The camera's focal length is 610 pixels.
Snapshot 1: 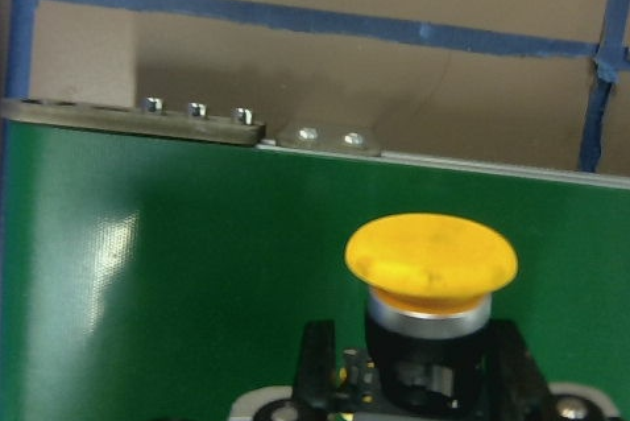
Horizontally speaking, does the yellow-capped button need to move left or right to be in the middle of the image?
Left.

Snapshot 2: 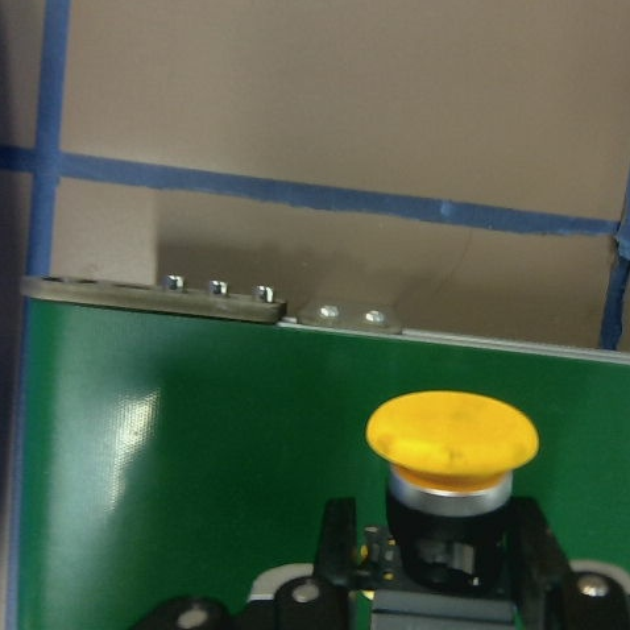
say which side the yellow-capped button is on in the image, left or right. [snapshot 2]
Right.

